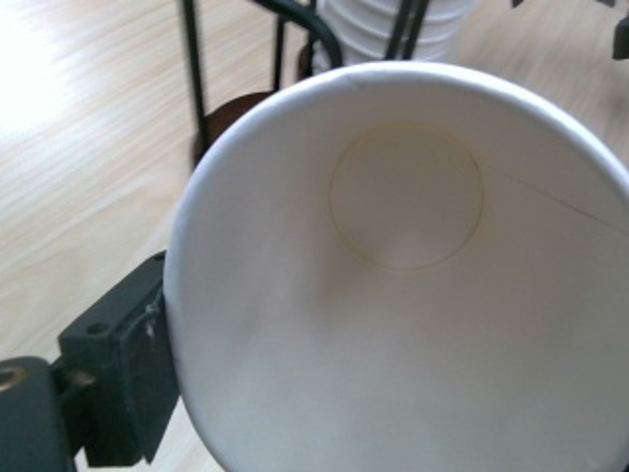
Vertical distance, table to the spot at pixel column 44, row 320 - 0.0cm.
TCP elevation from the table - 10.7cm.
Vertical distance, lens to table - 20.2cm.
